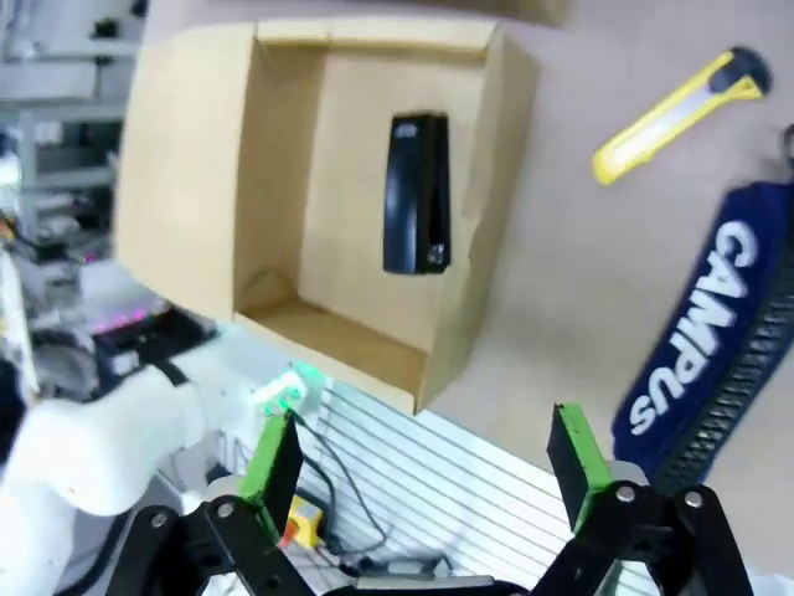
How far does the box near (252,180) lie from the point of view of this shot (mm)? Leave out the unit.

335

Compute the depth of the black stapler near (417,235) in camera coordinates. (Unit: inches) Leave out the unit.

11.5

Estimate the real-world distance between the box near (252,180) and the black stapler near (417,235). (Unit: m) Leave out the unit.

0.145

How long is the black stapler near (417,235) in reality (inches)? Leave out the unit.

4.4

